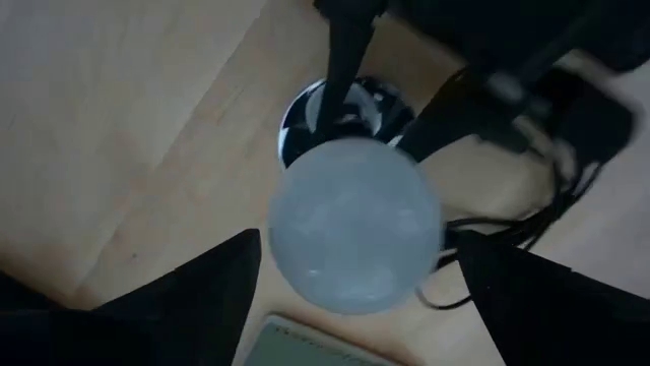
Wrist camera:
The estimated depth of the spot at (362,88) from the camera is 0.223m.
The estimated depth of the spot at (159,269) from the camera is 0.285m.
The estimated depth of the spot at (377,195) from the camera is 0.112m.
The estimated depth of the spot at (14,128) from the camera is 0.241m.
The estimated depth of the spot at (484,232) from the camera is 0.265m.
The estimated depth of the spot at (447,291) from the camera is 0.286m.
